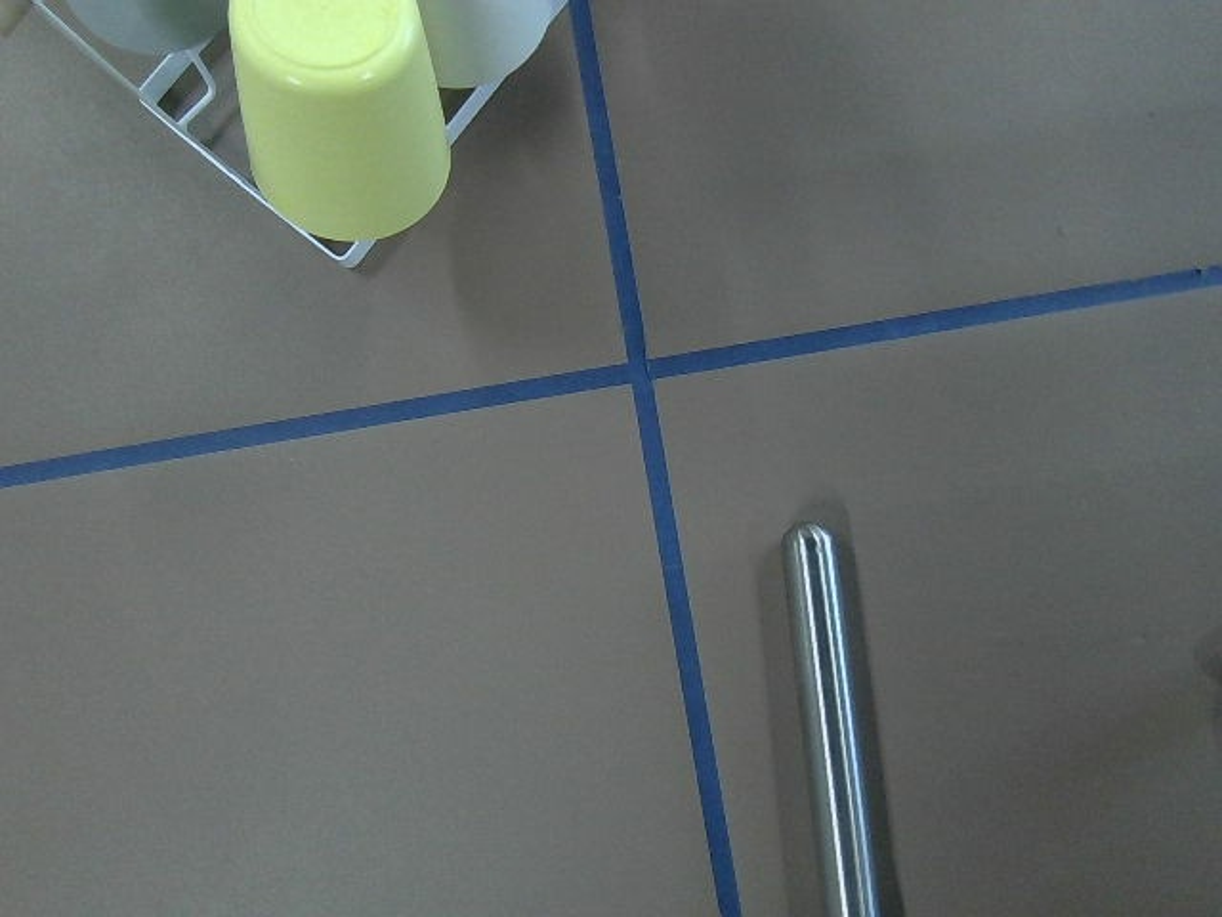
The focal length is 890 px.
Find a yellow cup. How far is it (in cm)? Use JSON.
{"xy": [337, 85], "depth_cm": 26.8}
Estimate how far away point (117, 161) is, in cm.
43.0
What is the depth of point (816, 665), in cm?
39.1
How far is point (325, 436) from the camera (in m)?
0.42
